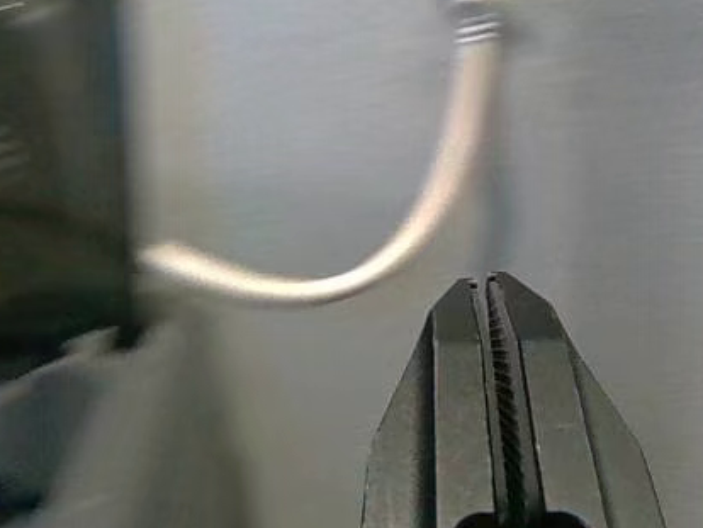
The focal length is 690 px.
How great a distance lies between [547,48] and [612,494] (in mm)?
568

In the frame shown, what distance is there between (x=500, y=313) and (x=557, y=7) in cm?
55.1

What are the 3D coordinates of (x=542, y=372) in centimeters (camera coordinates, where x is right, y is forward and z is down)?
(2.3, 8.0, 1.3)

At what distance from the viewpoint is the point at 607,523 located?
0.067 m

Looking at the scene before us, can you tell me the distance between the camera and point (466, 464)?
7.2cm

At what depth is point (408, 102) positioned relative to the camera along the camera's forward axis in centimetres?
59.1

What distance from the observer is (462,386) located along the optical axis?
0.081m

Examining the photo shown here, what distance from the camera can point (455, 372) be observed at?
82 millimetres

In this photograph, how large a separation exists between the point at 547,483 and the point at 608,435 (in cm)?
1.0

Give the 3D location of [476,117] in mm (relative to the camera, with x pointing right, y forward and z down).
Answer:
(111, 593, -130)

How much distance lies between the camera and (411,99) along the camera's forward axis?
591mm

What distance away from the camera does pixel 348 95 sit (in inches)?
23.29

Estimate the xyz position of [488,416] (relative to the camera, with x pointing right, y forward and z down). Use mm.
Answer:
(15, 77, 17)

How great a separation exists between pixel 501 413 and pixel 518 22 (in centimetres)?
55.9

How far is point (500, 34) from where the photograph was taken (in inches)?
22.65

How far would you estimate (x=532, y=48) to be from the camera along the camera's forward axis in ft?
1.894
